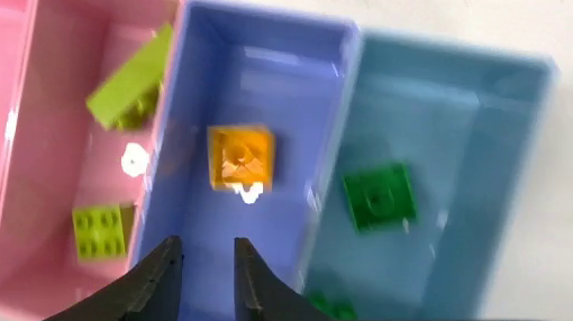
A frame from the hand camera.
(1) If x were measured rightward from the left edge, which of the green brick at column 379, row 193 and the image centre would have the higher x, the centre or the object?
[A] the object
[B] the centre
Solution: [A] the object
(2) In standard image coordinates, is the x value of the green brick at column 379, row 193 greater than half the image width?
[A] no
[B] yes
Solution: [B] yes
